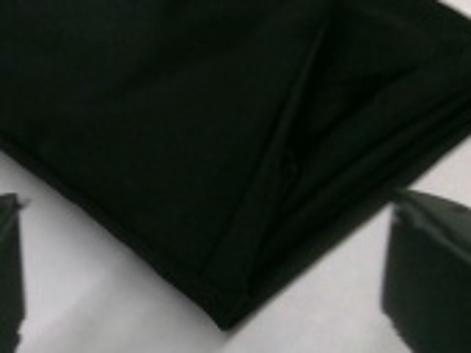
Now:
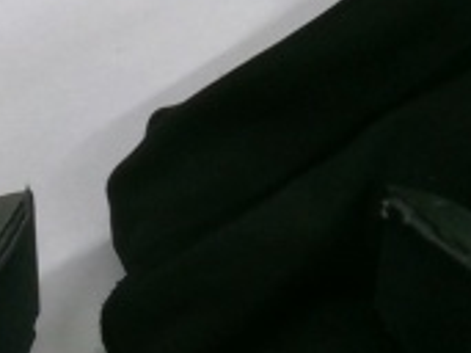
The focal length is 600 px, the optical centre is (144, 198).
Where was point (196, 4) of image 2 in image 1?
out of view
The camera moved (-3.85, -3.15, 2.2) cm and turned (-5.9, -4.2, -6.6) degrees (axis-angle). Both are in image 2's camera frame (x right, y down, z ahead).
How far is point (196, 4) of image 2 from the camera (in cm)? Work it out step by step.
Match in image 1: out of view, so can't triangulate
Depth by eye ≈ 15.6 cm
